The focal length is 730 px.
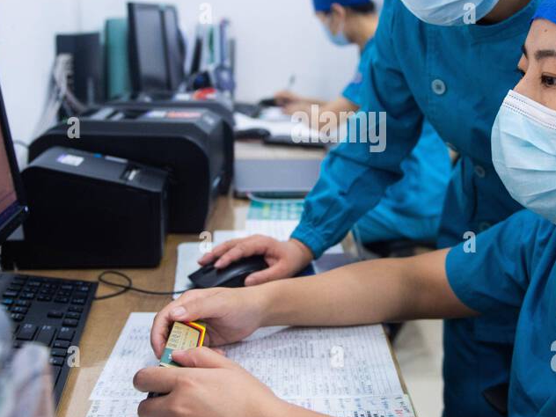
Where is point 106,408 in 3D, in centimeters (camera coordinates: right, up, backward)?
(-19, -23, -87)

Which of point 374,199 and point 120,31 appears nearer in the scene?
point 374,199

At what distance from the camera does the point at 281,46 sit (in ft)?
11.6

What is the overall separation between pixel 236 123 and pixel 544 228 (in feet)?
5.92

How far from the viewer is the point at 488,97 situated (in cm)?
127

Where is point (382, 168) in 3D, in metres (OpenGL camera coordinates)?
(0.21, 0.08, -1.43)

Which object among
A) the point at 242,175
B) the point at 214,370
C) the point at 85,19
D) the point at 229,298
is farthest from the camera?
the point at 85,19

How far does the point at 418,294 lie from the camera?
1161mm

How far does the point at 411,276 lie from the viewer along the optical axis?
1164mm

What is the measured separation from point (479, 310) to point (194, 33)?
2561 millimetres

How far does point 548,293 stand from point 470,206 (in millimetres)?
486

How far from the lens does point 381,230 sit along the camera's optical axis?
2.14 metres

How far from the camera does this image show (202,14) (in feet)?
11.3

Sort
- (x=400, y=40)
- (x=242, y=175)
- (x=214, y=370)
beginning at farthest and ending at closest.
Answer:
1. (x=242, y=175)
2. (x=400, y=40)
3. (x=214, y=370)

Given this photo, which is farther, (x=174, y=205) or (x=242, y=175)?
(x=242, y=175)

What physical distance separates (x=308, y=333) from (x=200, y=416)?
1.21 feet

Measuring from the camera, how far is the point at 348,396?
90 cm

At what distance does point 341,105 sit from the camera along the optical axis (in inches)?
117

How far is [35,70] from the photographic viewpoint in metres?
2.02

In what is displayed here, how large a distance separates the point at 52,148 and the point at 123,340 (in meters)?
0.52

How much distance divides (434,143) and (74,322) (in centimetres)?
155

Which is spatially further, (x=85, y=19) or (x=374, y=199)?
(x=85, y=19)

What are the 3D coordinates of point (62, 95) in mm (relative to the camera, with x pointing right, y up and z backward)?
(-634, 336, -2204)
